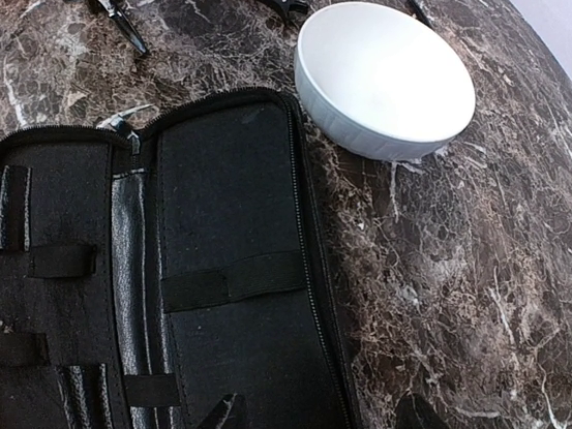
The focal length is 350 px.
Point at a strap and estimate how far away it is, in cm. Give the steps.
Position in the image: (270, 273)
Opposite edges: (230, 265), (237, 301)
Size in the image = √((237 - 230)² + (301 - 265)²) = 37 px
True size ≈ 1.8 cm
Depth = focal length · true size / size in the image = 350 · 1.8 / 37 = 17.0 cm
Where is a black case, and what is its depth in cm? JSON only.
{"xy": [171, 327], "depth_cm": 16.8}
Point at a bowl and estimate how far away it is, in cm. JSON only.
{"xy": [385, 87], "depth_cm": 24.5}
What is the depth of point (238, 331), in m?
0.167
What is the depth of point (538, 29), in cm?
42.2
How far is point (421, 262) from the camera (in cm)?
23.2
